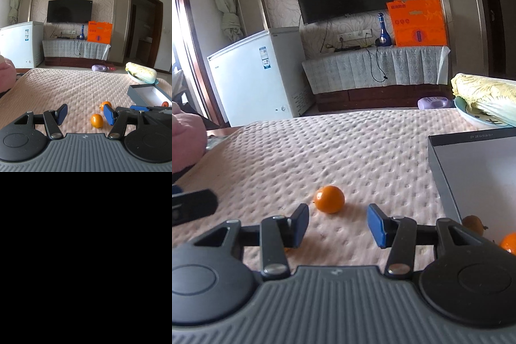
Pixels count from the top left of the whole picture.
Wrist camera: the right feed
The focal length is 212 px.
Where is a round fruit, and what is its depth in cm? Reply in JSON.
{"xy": [329, 199], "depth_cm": 22.9}
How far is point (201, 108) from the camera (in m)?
2.00
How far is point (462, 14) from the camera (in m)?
1.34
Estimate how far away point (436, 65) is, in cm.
138.1
